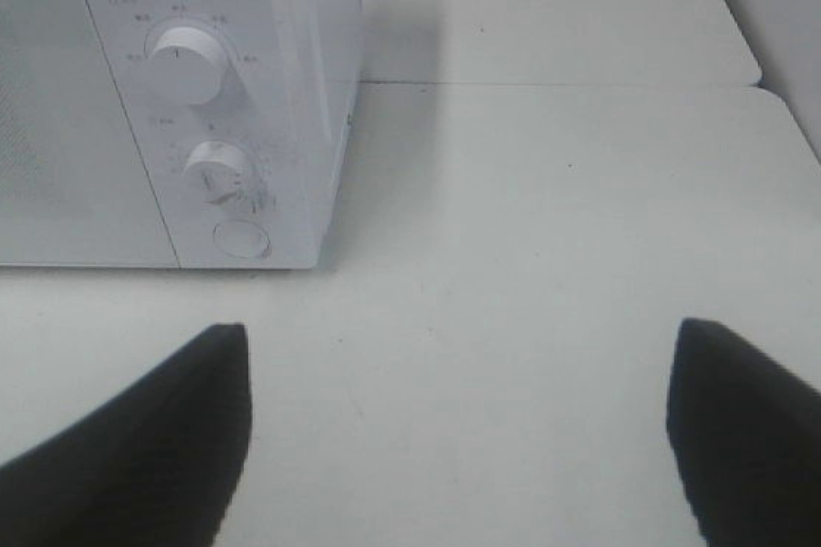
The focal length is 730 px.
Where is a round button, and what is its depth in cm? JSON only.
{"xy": [243, 240], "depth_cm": 47.7}
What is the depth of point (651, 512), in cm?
39.5
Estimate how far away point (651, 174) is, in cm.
59.8
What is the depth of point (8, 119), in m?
0.415
